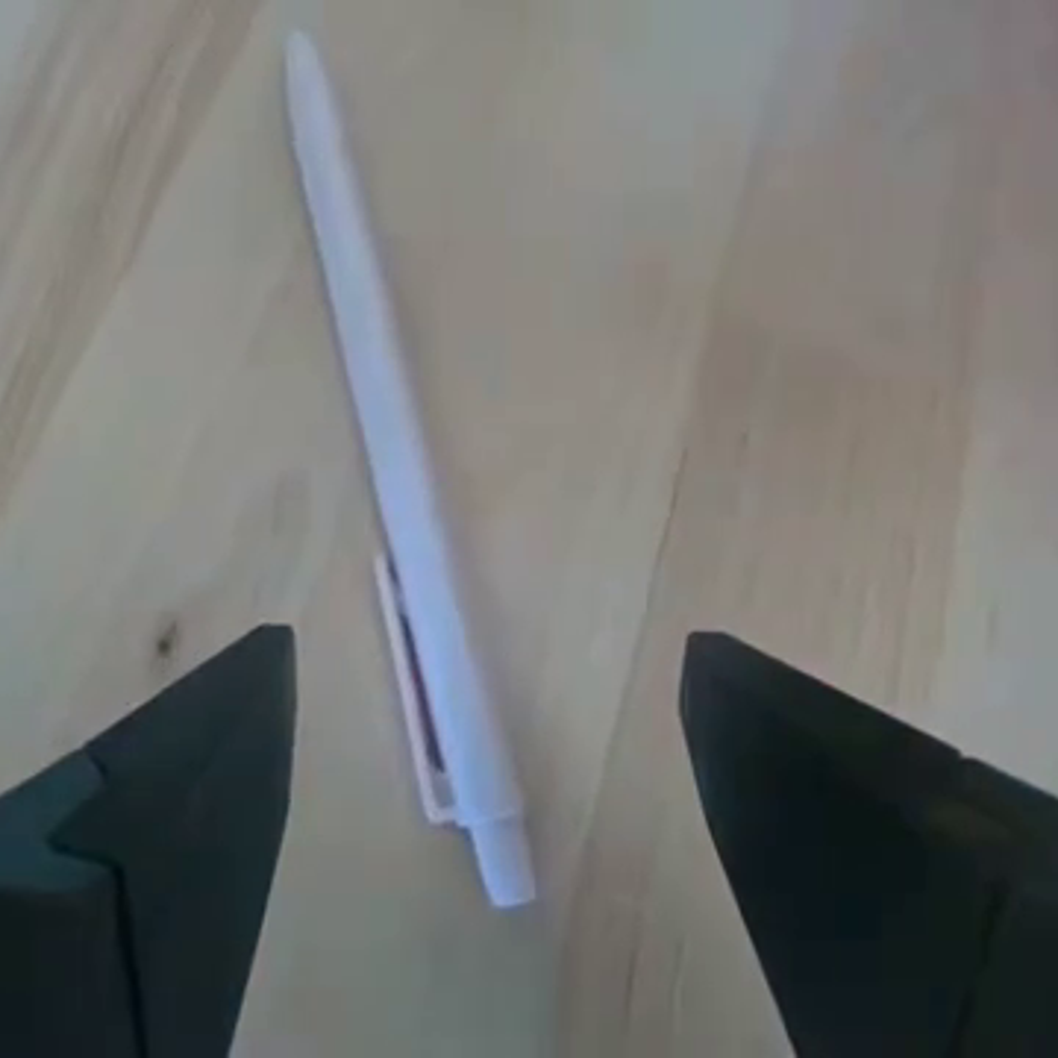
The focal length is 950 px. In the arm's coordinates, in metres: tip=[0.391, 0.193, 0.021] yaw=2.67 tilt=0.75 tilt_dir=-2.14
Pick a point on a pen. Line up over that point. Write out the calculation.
Pen: pixel (459, 750)
Going straight down, the gripper lands at: (467, 721)
Gap right in the picture ≈ 0.000 m
Gap up in the picture ≈ -0.004 m
Picture right, in the arm's axes = (cos(yaw), sin(yaw)) = (cos(2.67), sin(2.67)) = (-0.891, 0.454)
Picture up, in the arm's axes = (-sin(yaw), cos(yaw)) = (-0.454, -0.891)
Move = gap right × picture right + gap up × picture up = 0.000 × (-0.891, 0.454) + (-0.004) × (-0.454, -0.891) = (0.002, 0.004) m
Goal = tip + move = (0.391, 0.193) + (0.002, 0.004) = (0.393, 0.197) m
Length of the move = √(0.002² + 0.004²) = 0.004 m
Lined up before moving (within 0.02 m)? 0.004 < 0.02, so yes
